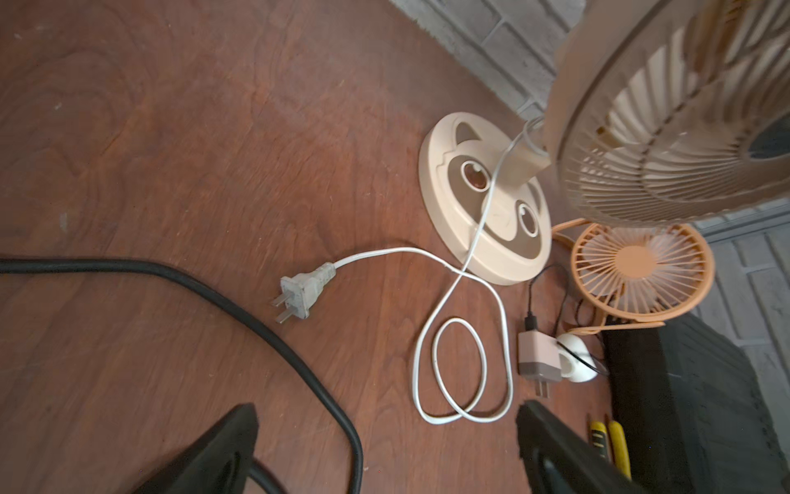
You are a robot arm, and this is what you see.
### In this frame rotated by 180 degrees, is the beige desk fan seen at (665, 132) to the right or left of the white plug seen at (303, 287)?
left

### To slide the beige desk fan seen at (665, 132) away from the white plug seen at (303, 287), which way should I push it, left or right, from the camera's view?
right

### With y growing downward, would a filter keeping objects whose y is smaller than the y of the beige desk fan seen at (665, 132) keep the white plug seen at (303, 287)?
no

